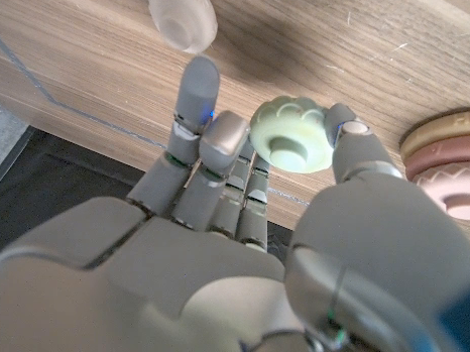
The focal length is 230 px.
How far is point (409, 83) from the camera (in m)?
0.168
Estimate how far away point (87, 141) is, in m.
0.584
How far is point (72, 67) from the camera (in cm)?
30.0
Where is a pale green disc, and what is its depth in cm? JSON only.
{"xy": [290, 137], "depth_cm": 13.3}
